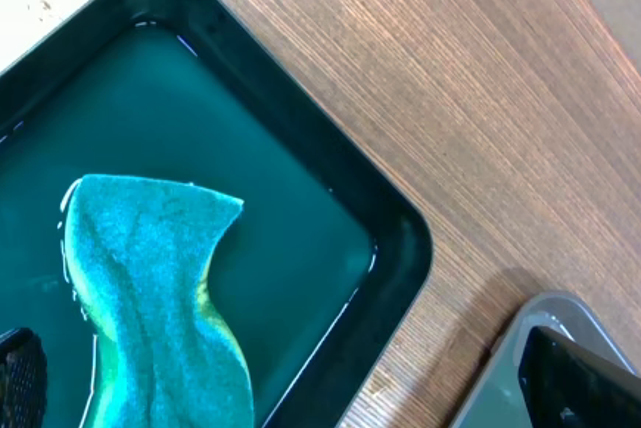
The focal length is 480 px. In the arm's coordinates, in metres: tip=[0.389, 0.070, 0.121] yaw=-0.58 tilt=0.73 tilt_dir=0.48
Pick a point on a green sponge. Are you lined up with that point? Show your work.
Green sponge: at (146, 226)
Where the gripper would land if lowered straight down: (176, 308)
Offset right in the picture ≈ -0.012 m
Offset up in the picture ≈ 0.031 m
Picture right, in the arm's axes = (cos(yaw), sin(yaw)) = (cos(-0.58), sin(-0.58)) = (0.836, -0.548)
Picture up, in the arm's axes = (-sin(yaw), cos(yaw)) = (0.548, 0.836)
Move = offset right * picture right + offset up * picture up = -0.012 * (0.836, -0.548) + 0.031 * (0.548, 0.836) = (0.007, 0.032) m
New position = tip + move = (0.389, 0.070) + (0.007, 0.032) = (0.396, 0.102) m
Length of the move = sqrt(0.007^2 + 0.032^2) = 0.033 m
Lined up (within 0.02 m)? 0.033 >= 0.02, so no
